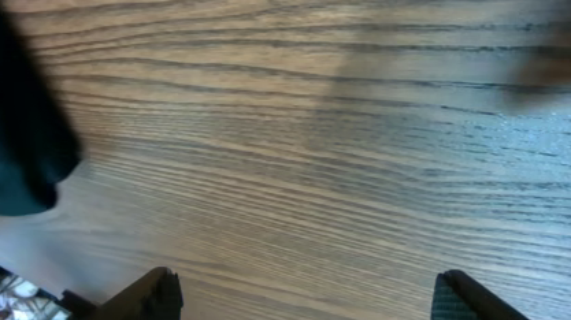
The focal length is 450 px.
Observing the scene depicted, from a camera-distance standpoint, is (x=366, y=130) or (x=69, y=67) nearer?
(x=366, y=130)

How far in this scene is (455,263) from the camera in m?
0.15

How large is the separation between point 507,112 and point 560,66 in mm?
17

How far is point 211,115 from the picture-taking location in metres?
0.17

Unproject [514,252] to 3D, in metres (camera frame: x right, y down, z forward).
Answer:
(0.068, 0.027, 0.131)

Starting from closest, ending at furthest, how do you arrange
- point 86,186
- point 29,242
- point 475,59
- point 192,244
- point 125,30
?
point 475,59 < point 125,30 < point 192,244 < point 86,186 < point 29,242

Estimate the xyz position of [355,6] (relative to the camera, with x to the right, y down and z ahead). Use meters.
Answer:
(0.017, -0.037, 0.105)

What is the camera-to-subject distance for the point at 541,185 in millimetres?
110

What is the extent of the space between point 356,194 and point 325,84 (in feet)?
0.15

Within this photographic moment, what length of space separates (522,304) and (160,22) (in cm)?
15.1

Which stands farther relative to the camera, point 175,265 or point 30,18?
point 175,265

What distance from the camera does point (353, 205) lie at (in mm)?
158

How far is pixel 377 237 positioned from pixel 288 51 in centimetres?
7.7

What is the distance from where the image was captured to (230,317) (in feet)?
1.04

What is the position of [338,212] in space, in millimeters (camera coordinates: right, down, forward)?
(20, 19, 165)

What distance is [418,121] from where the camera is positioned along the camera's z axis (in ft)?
0.39

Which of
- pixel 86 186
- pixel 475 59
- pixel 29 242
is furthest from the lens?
pixel 29 242

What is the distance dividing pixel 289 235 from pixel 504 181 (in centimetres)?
10.1

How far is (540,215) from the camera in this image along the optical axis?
4.61 inches

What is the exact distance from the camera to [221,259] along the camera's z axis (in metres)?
0.25

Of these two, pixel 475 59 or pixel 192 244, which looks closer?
pixel 475 59

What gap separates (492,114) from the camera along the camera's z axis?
0.343 ft

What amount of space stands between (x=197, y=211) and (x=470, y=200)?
5.57 inches
